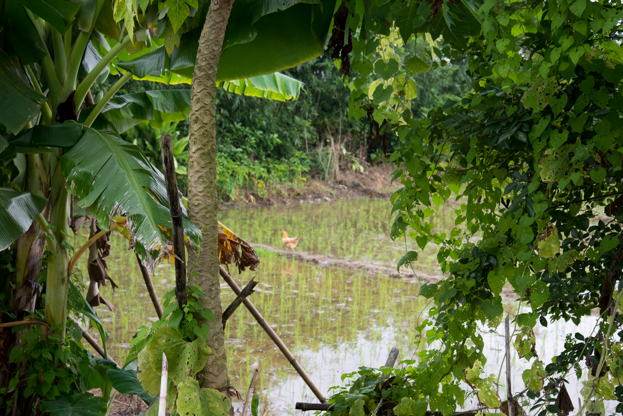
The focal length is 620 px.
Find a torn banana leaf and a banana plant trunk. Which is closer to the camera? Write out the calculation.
Torn banana leaf: at (123, 191), depth: about 308.3 cm
Banana plant trunk: at (58, 249), depth: about 367.5 cm
Comparison: 308.3 < 367.5
Closer to the camera: torn banana leaf
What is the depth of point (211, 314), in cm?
259.4
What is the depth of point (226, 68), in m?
4.015
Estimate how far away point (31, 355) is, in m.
3.584
